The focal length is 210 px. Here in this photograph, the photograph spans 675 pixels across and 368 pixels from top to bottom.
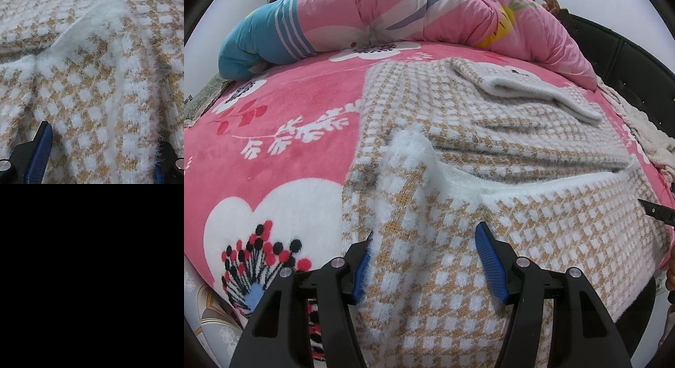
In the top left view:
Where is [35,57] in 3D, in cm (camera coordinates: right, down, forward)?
(-4.0, -2.4, 14.4)

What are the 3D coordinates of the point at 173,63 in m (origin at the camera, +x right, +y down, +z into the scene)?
(0.045, -0.016, 0.111)

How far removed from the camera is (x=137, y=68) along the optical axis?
0.332 feet

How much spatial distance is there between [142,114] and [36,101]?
7.1 cm

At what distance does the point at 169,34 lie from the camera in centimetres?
11.6

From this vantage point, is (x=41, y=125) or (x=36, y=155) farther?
(x=41, y=125)

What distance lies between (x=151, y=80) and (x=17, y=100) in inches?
3.40

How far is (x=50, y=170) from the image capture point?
111 mm

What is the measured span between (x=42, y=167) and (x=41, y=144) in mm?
12

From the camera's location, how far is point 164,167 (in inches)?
3.22

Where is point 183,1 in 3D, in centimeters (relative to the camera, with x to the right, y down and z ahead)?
(6.3, -6.1, 12.6)

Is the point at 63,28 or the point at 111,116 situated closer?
the point at 111,116

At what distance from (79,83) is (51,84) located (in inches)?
0.81

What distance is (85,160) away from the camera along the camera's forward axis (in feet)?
0.35

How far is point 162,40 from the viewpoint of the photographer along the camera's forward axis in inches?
4.52

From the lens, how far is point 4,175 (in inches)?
2.90

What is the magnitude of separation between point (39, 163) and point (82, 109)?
0.133ft

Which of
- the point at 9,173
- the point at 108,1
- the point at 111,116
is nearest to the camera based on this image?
the point at 9,173

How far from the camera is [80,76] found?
0.13m

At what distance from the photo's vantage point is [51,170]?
0.11m

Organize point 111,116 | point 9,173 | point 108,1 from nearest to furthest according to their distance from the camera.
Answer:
point 9,173 < point 111,116 < point 108,1

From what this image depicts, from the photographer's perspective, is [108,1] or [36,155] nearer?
[36,155]
